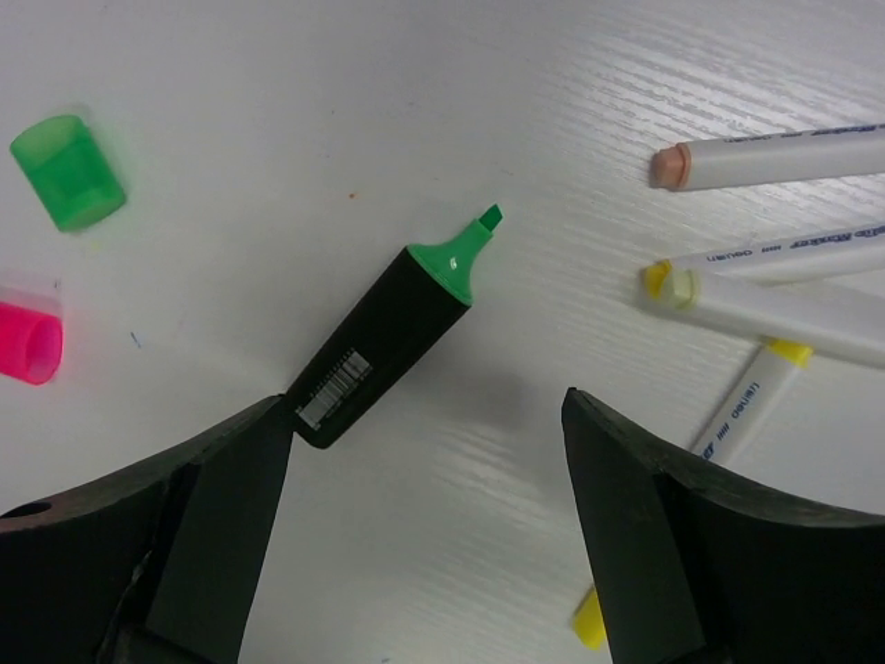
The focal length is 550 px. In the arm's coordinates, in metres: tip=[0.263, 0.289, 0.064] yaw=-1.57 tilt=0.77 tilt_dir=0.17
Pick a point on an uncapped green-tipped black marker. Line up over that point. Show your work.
Uncapped green-tipped black marker: pixel (380, 343)
Where the gripper would land: (447, 380)
Error right in the image ~ -0.018 m
Error up in the image ~ 0.014 m
Image right, in the arm's axes = (cos(yaw), sin(yaw)) = (cos(-1.57), sin(-1.57)) = (0.001, -1.000)
Image up, in the arm's axes = (-sin(yaw), cos(yaw)) = (1.000, 0.001)
Move = error right * image right + error up * image up = -0.018 * (0.001, -1.000) + 0.014 * (1.000, 0.001) = (0.014, 0.018) m
New position = tip + move = (0.263, 0.289) + (0.014, 0.018) = (0.277, 0.307) m
Length of the move = sqrt(0.014**2 + 0.018**2) = 0.023 m
Lined up before the move (within 0.02 m)? 0.023 >= 0.02, so no
